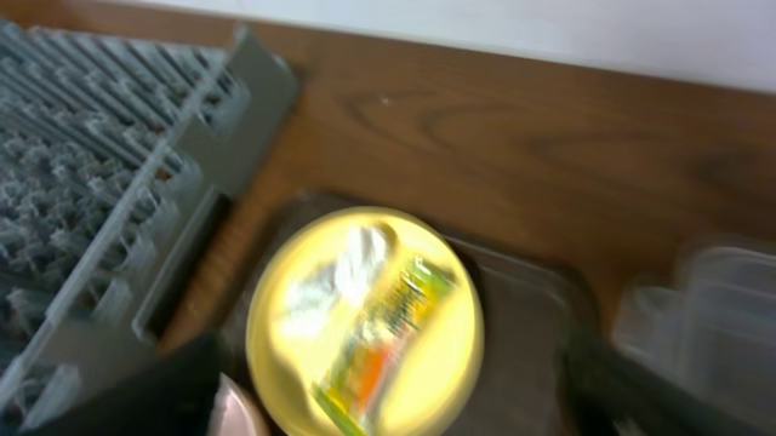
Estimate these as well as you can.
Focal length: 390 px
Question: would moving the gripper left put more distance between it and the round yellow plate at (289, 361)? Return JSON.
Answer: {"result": false}

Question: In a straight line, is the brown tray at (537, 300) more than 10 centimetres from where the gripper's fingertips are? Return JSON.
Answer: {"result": true}

